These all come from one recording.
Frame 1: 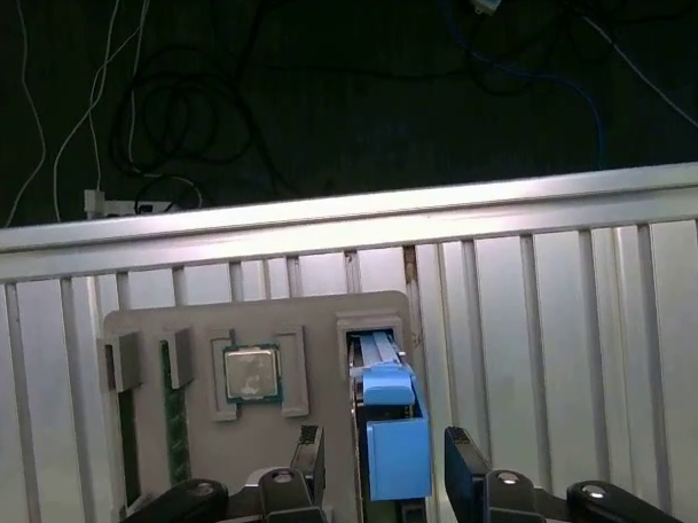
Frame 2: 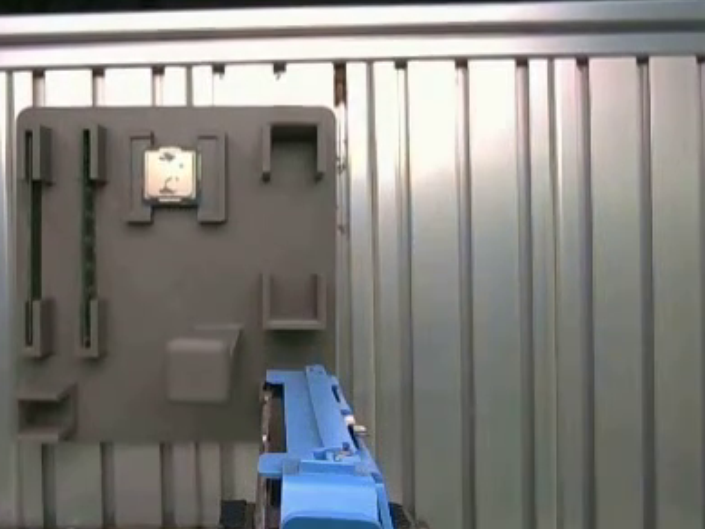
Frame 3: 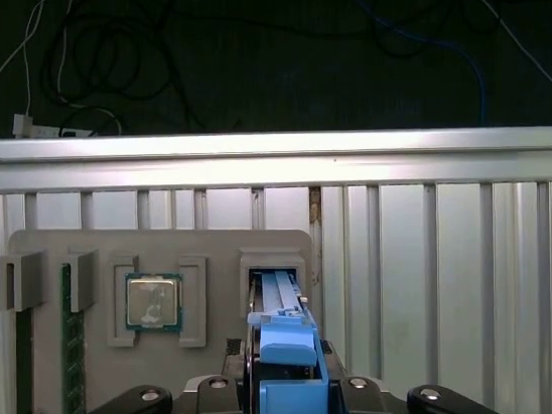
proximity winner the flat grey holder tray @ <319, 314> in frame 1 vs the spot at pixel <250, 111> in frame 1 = The flat grey holder tray @ <319, 314> in frame 1.
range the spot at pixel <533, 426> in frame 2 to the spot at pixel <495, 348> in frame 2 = 0.06 m.
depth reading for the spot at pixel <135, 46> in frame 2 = 0.45 m.
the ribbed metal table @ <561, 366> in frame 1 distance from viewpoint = 0.30 m.
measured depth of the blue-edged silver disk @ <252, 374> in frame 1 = 0.29 m.
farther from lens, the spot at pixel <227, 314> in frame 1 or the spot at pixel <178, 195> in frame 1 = The spot at pixel <178, 195> in frame 1.
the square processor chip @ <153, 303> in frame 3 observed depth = 0.25 m.
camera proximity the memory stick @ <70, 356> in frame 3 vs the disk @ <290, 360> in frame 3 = The disk.
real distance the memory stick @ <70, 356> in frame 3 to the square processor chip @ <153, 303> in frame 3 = 0.06 m.
